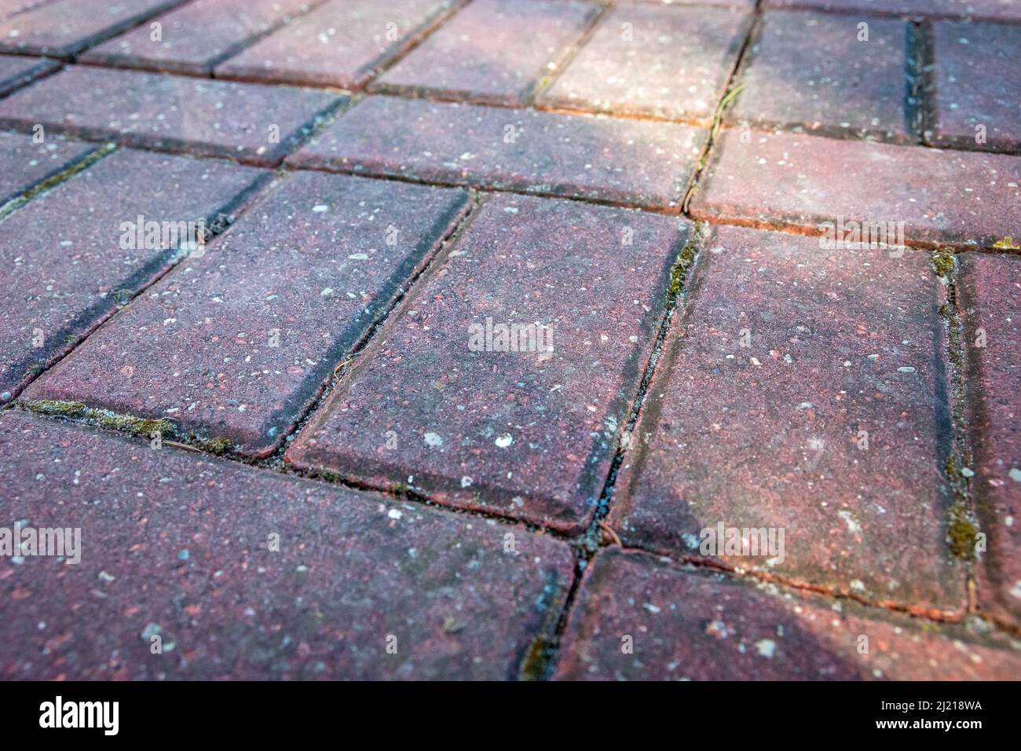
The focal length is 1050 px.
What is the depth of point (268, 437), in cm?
37.4
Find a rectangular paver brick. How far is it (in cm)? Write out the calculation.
Pixel: (261, 311)
Endpoints: (24, 397), (462, 191)
Size in pixels = sqrt((462 - 24)^2 + (397 - 191)^2) = 484 px
True size ≈ 19.5 cm
Depth = focal length * true size / size in pixels = 1050 * 19.5 / 484 = 42.3 cm
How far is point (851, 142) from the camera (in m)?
0.52
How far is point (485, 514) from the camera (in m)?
0.35
